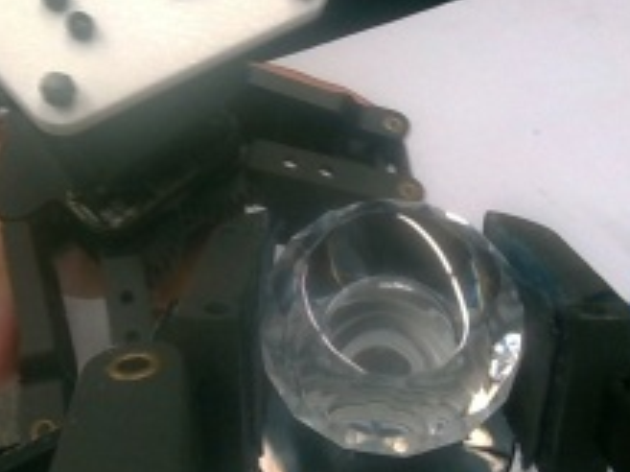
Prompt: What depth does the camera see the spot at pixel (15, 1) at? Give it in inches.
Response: About 4.3 in

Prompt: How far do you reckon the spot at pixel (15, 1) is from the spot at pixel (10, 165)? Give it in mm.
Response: About 57 mm

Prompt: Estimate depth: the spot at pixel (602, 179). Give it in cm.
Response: About 32.1 cm

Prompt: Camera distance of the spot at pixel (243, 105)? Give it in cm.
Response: About 17.0 cm

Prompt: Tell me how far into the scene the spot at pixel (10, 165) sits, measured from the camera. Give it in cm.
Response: About 15.6 cm

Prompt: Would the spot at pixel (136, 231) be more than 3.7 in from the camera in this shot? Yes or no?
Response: Yes

